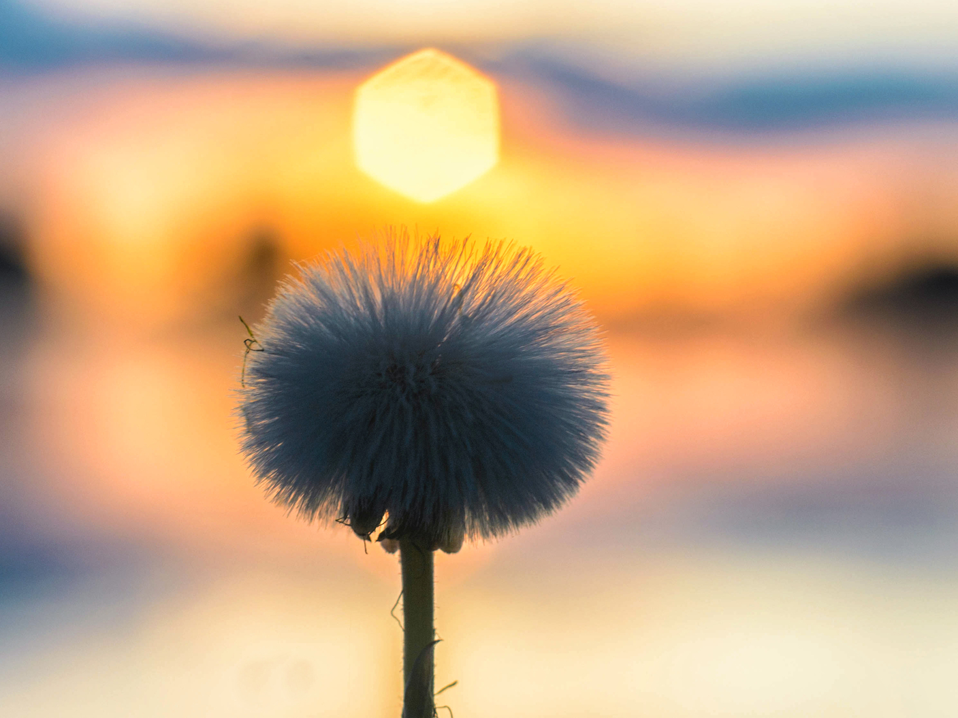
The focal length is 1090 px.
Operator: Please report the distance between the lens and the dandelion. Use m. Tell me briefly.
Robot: It's about 0.117 m away.
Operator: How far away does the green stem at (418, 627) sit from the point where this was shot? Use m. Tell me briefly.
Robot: Roughly 0.119 m from the viewpoint.
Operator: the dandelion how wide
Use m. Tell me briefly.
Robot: Around 0.040 m, I'd say.
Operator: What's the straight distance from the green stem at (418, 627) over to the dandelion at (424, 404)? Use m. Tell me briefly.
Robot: My estimate is 0.025 m.
